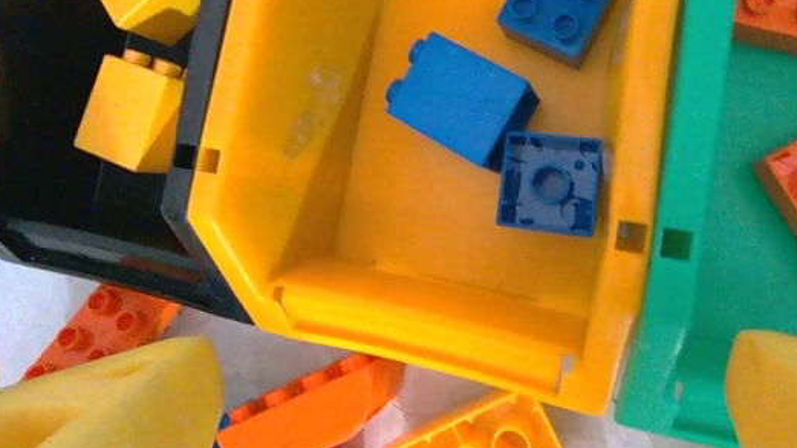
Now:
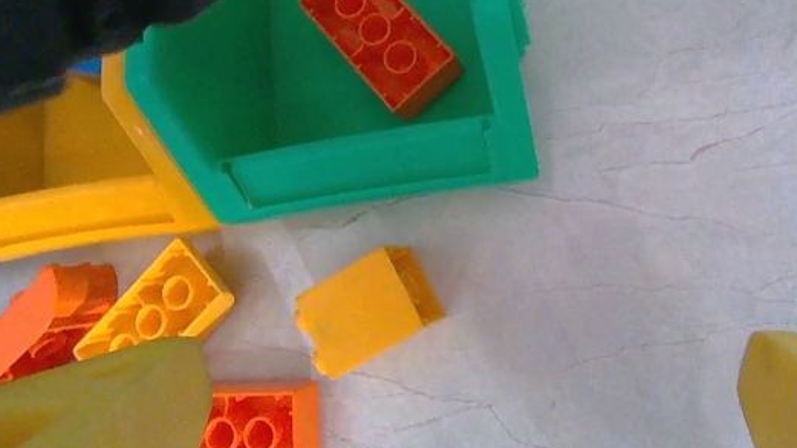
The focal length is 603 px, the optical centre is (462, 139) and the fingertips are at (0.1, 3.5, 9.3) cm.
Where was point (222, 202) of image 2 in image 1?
[642, 410]
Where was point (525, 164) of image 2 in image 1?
out of view
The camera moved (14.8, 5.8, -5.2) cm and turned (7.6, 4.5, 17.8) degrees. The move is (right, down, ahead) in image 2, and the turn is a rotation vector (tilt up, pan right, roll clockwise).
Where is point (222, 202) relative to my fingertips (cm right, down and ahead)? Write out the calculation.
Match in image 1: (642, 410)
Lens distortion: small
With the camera's turn undone = (642, 410) rotated by (-7.6, -4.5, -17.8) degrees = (691, 437)
Shift in x = 691 - 222 = 469 px
Pixels from centre = 691 - 462 = 229 px
Depth = (focal length * move right - pixels from centre * move ahead) / shift = (603 * 14.8 - 229 * (-5.2)) / 469 = (8924.4 - (-1190.8)) / 469 = 10115.2 / 469 = 21.6 cm
Right of the camera = (x - centre x) * depth / focal length = (222 - 462) * 21.6 / 603 = -8.6 cm
Down from the camera = (y - centre y) * depth / focal length = (202 - 139) * 21.6 / 603 = 2.3 cm
Offset = (right, down, depth) - fingertips = (-8.6, 2.3, 21.6) - (0.1, 3.5, 9.3) = (-8.7, -1.2, 12.3) cm
Between the fingers? no
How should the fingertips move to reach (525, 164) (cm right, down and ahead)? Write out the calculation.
Match in image 1: out of view, so can't triangulate
Depth ≈ 19.7 cm
Right of the camera = (x - centre x) * depth / focal length = (525 - 462) * 19.7 / 603 = 2.1 cm
Down from the camera = (y - centre y) * depth / focal length = (164 - 139) * 19.7 / 603 = 0.8 cm
Offset = (right, down, depth) - fingertips = (2.1, 0.8, 19.7) - (0.1, 3.5, 9.3) = (2.0, -2.7, 10.4) cm
Between the fingers? no
